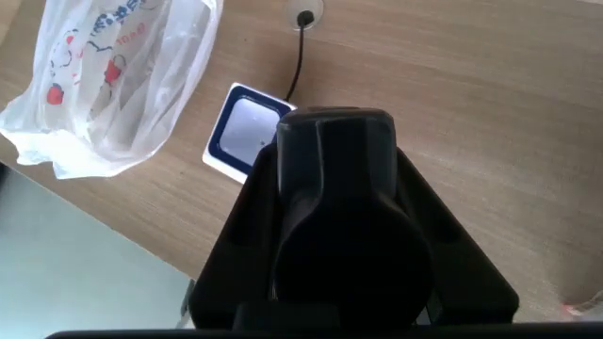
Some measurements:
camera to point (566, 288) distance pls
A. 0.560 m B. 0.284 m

B

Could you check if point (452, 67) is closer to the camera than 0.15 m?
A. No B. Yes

A

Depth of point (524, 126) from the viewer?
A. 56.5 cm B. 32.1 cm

B

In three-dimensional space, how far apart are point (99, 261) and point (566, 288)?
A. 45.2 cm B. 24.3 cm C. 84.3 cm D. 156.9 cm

D

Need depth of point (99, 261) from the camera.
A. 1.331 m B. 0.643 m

A

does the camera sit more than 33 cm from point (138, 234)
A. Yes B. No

A

